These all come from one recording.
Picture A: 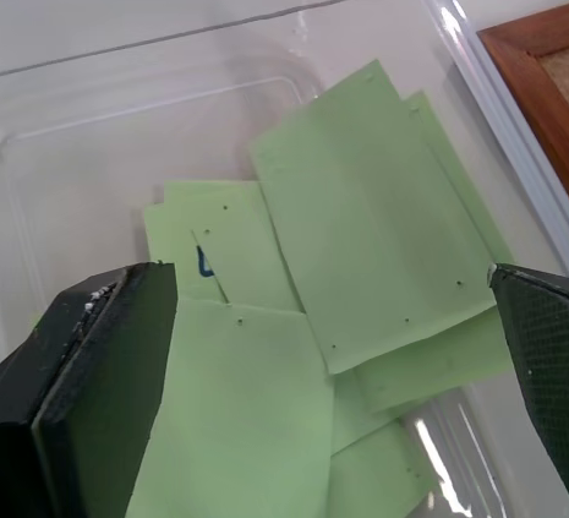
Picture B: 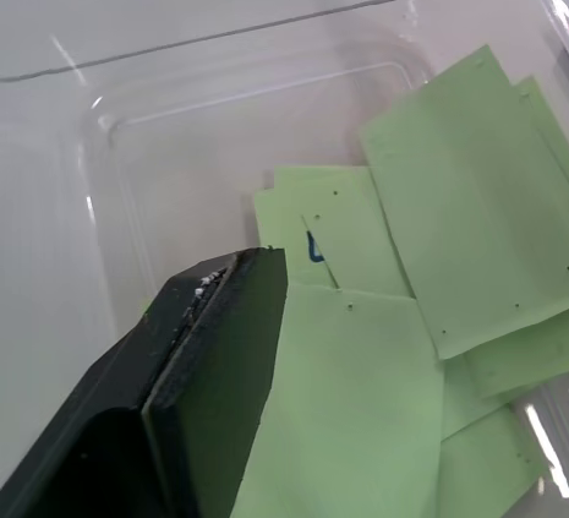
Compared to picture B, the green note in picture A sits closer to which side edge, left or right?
left
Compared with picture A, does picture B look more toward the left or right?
left
